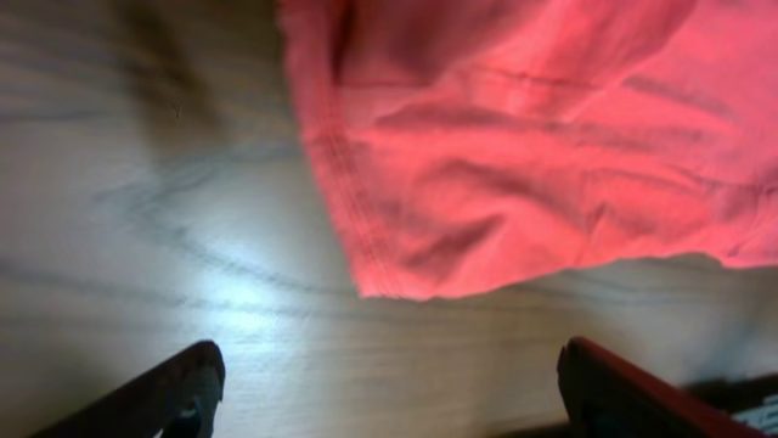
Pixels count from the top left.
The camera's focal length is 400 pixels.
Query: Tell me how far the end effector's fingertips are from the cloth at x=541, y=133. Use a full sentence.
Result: Measured at the fingertips, my distance to the cloth at x=541, y=133 is 15.4 centimeters.
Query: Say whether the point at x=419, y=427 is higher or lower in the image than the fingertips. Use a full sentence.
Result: The point at x=419, y=427 is lower in the image.
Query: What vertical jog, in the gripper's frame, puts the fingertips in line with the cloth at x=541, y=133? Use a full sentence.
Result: The gripper's vertical error to the cloth at x=541, y=133, expressed in its own frame, is 2.3 centimeters up.
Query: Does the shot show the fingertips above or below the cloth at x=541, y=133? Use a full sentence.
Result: In the shot, the fingertips are below the cloth at x=541, y=133.
